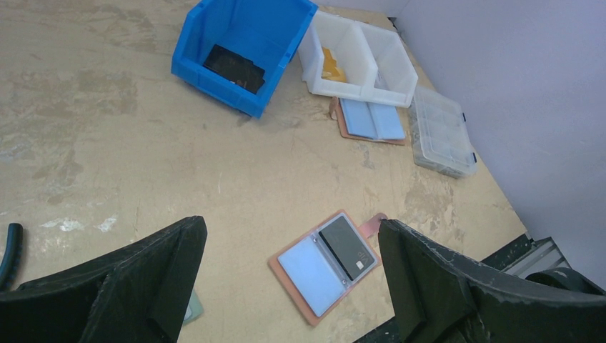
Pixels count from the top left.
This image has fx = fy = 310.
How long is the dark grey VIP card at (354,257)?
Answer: Lengthwise, the dark grey VIP card at (354,257) comes in at around 86 mm.
